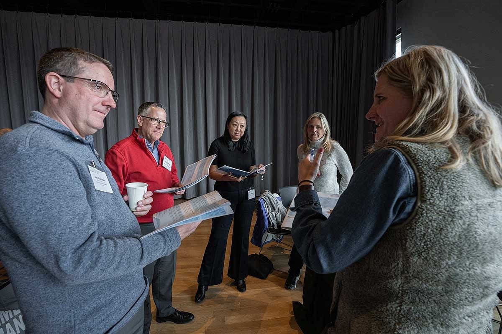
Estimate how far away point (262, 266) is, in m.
2.80
